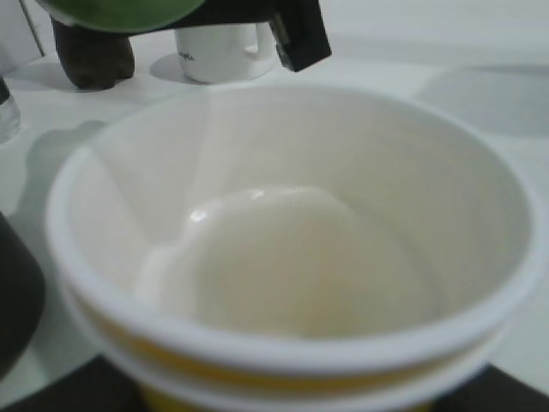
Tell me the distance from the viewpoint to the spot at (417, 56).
41 centimeters
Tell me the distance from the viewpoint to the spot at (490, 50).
41 centimeters
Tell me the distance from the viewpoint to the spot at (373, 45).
44 centimeters
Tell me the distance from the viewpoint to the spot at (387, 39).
44 centimeters
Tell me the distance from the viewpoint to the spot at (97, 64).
37 centimeters
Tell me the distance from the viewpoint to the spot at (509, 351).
15 centimeters
